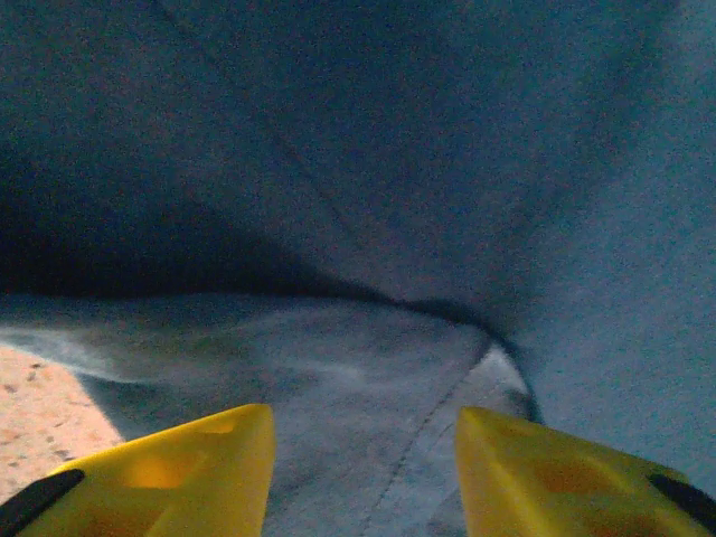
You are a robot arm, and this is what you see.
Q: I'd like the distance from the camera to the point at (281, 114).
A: Approx. 3.0 in
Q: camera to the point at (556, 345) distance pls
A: Approx. 4.4 in
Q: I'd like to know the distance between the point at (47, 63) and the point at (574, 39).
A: Approx. 3.4 in
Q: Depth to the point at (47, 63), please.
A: Approx. 2.7 in
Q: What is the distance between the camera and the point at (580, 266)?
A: Approx. 3.9 in
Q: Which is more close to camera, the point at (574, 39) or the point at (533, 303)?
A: The point at (574, 39)
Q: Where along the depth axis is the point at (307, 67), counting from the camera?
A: Approx. 2.8 in
